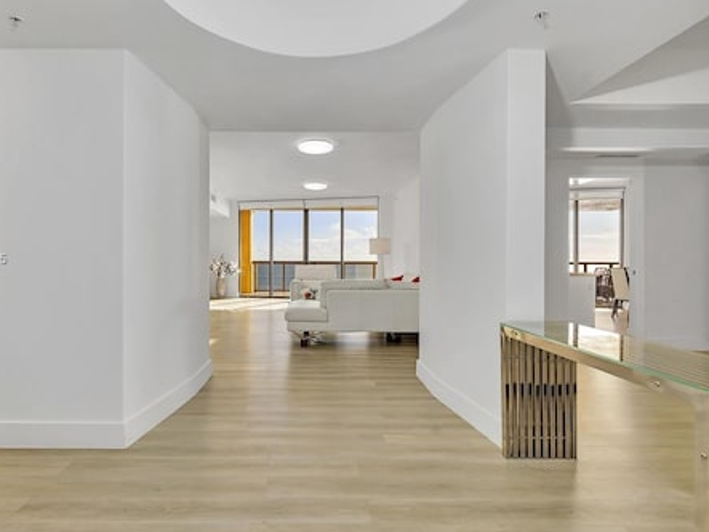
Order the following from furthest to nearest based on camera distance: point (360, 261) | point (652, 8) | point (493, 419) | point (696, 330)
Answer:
point (360, 261), point (696, 330), point (493, 419), point (652, 8)

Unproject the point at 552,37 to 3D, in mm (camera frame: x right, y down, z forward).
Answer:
(1021, -1184, 2808)

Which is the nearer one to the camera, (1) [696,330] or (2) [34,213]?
(2) [34,213]

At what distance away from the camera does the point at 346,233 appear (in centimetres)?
1287

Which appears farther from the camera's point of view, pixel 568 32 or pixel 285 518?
pixel 568 32

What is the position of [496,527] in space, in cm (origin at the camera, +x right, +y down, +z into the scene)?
(54, 99, 206)

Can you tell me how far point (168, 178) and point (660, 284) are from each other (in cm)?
551

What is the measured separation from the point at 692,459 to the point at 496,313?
120 centimetres

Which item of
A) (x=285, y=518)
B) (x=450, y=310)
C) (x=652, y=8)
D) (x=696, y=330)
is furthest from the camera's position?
(x=696, y=330)

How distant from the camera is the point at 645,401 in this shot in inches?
155

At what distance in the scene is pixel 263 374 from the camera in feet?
15.2

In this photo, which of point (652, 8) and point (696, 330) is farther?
point (696, 330)

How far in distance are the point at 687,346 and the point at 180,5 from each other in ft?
20.6

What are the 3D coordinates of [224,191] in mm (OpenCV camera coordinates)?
(-2750, -1573, 10909)

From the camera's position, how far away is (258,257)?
1307cm

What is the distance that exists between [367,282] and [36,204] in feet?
13.3

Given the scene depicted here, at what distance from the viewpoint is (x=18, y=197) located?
276cm

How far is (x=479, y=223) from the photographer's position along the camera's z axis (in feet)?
10.8

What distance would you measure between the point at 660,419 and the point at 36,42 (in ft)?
14.2

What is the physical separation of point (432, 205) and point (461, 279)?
0.86 m

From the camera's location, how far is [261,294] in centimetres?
1311

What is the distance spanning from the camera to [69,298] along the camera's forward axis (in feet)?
9.17

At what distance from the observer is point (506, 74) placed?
2.93 meters
